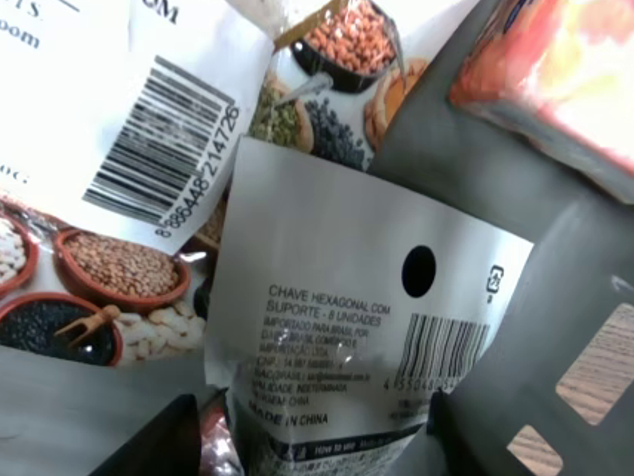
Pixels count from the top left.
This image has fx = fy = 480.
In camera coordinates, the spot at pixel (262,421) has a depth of 8 cm.
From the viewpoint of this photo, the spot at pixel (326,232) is 8 cm away.
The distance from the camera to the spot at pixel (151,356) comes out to 9 cm.
